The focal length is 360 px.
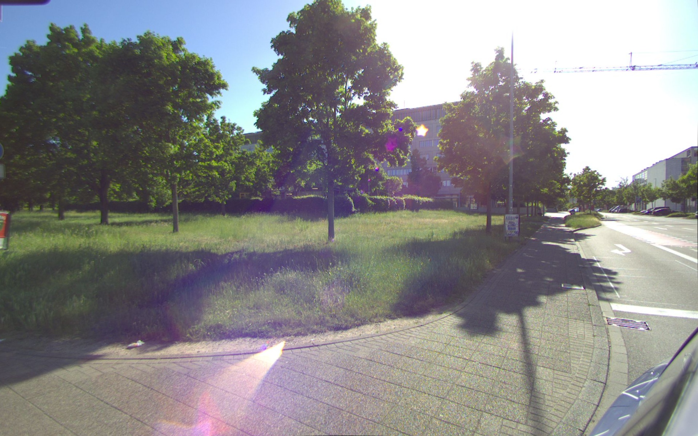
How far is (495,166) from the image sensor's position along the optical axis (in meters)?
16.5

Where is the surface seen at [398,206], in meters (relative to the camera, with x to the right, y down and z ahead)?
(7.09, -0.90, 46.71)

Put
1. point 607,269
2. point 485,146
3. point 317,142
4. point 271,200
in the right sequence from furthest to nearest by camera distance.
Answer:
point 271,200 > point 485,146 > point 317,142 > point 607,269

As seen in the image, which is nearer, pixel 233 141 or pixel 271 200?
pixel 233 141

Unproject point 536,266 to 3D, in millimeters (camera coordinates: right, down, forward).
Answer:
(4798, 1260, 9014)

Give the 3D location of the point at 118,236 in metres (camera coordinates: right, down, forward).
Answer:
(-7.89, 0.76, 12.59)

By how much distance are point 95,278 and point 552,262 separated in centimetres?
1036

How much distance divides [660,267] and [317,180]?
10661 millimetres

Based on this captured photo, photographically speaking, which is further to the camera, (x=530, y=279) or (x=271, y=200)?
(x=271, y=200)

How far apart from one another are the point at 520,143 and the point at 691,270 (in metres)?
8.25

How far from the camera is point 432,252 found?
913 centimetres

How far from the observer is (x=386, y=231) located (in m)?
20.1

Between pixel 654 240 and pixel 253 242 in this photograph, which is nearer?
pixel 253 242

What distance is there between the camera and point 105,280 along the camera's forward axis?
5768mm

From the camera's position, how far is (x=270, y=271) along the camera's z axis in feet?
23.1

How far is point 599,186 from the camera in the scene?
5539cm

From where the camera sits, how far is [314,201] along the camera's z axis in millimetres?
38255

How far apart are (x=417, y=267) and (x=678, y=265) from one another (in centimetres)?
817

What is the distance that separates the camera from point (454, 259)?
794 cm

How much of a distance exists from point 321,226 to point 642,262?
16.2m

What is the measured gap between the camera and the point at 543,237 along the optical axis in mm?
17796

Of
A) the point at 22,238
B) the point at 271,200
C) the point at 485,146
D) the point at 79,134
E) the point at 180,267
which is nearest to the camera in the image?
the point at 180,267

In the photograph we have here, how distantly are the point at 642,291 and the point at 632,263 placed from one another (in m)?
4.22
